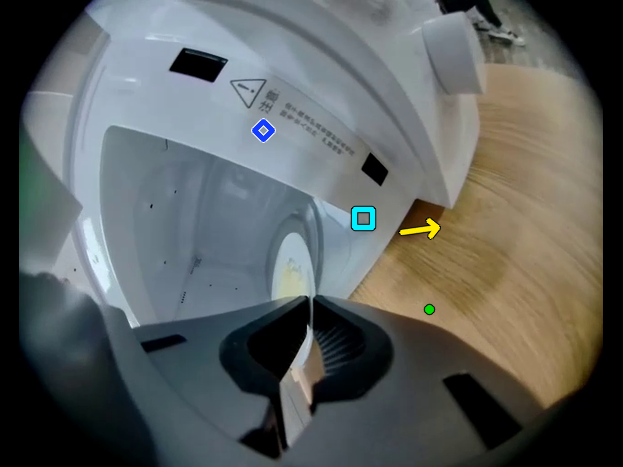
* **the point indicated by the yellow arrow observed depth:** 0.105 metres.
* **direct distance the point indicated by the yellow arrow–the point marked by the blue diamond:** 0.157 metres.
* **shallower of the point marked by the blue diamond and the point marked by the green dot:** The point marked by the blue diamond.
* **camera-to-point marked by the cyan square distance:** 0.099 metres.
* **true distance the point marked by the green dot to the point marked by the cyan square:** 0.107 metres.
